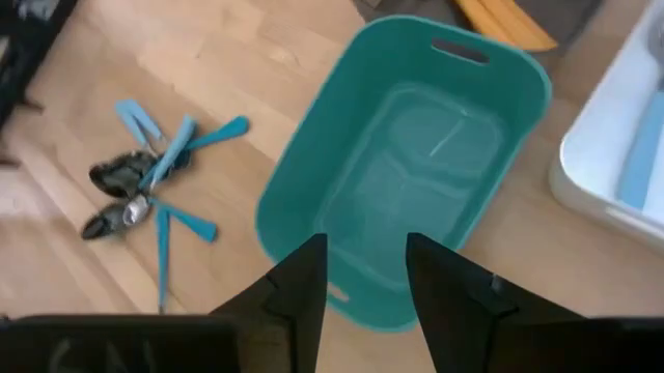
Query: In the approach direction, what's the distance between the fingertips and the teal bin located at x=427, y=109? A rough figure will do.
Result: 21 centimetres
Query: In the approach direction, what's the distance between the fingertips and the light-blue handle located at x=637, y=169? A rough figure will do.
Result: 13 centimetres
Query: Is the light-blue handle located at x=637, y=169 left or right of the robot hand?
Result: Right
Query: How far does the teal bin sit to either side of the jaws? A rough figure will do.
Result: 7 centimetres to the right
